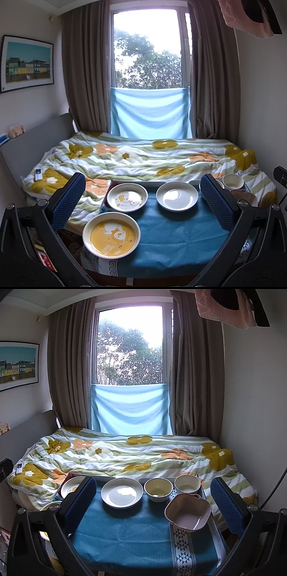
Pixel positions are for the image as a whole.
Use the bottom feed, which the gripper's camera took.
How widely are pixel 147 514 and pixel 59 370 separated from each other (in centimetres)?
180.3

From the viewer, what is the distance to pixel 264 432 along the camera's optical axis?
754 mm

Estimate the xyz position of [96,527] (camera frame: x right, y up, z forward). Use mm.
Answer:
(-180, -338, 380)

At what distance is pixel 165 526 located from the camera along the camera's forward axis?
391mm

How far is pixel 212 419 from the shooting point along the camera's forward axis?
1512mm

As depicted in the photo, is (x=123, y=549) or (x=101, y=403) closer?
(x=123, y=549)

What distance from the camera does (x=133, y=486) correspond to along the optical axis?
1.924ft

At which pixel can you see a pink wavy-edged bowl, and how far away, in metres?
[188,511], 0.432 metres

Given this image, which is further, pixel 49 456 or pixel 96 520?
pixel 49 456

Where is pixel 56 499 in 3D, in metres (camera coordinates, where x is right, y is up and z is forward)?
(-0.397, -0.293, 0.463)

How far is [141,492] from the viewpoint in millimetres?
540

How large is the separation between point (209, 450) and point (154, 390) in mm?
990

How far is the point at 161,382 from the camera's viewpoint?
1.66 meters

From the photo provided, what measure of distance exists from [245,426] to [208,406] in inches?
22.96

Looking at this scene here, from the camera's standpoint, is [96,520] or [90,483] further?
[96,520]

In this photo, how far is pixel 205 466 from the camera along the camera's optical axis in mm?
959

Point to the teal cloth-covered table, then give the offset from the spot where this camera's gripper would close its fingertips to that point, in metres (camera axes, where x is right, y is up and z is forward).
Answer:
(130, 532), offset (-0.062, -0.296, 0.245)

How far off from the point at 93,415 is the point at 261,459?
1993mm

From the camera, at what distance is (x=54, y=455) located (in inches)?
41.05
